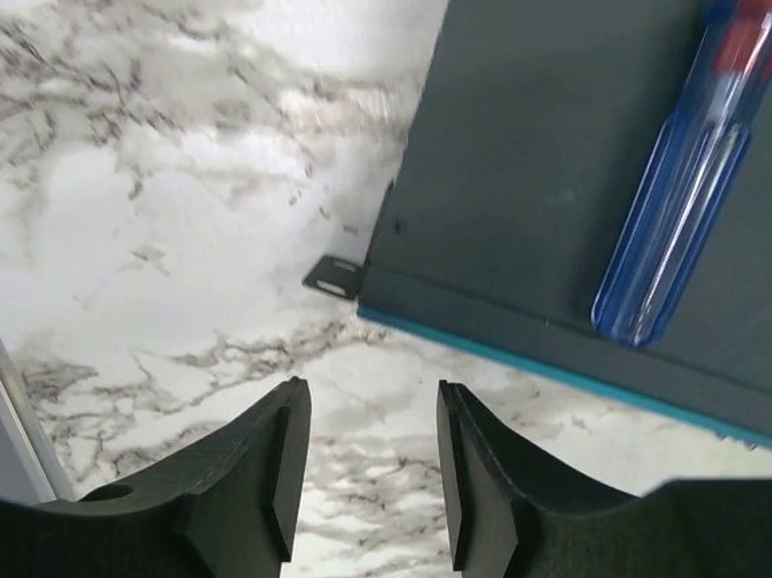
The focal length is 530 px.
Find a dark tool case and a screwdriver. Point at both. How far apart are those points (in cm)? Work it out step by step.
Dark tool case: at (547, 101), depth ≈ 15.5 cm
Screwdriver: at (705, 137), depth ≈ 14.1 cm
Gap across the image ≈ 4.2 cm
Depth gap = 15.5 - 14.1 = 1.4 cm
Straight-line distance = √(gap across the image² + depth gap²) = √(4.2² + 1.4²) = 4.4 cm
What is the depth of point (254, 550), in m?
0.098
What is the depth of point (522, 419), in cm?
24.2
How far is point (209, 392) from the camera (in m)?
0.248
